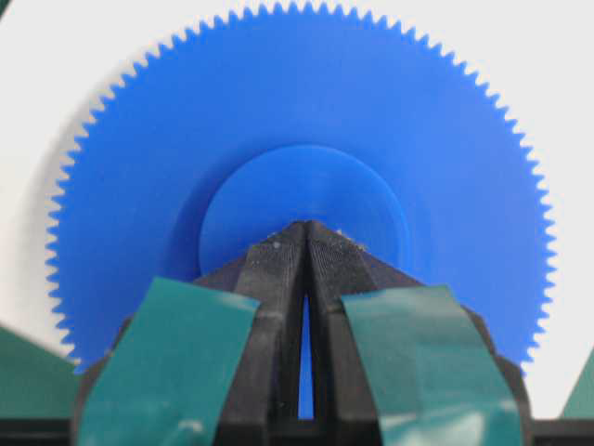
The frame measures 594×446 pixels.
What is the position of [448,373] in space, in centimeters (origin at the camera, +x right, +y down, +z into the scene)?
(1.9, 1.8, 6.9)

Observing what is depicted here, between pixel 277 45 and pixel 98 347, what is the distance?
0.322 feet

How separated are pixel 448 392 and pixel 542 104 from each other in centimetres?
12.8

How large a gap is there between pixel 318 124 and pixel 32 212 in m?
0.08

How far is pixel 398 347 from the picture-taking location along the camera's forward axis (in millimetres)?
75

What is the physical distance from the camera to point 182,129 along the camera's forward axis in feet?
0.54

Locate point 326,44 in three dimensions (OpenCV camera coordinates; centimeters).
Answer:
(1.1, -4.9, 16.6)

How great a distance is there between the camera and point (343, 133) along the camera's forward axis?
0.545 feet

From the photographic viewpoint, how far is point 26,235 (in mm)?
162

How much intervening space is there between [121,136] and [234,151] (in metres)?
0.03

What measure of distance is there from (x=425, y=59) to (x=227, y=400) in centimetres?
12.9

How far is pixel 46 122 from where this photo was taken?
16.1 cm

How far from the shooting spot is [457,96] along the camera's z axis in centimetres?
16.7

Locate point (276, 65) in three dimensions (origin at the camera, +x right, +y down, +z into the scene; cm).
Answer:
(-0.3, -4.3, 16.5)

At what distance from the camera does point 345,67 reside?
0.545 ft

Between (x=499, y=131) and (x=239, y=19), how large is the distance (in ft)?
0.26

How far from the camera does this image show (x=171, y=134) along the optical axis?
0.538 feet

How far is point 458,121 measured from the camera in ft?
0.55
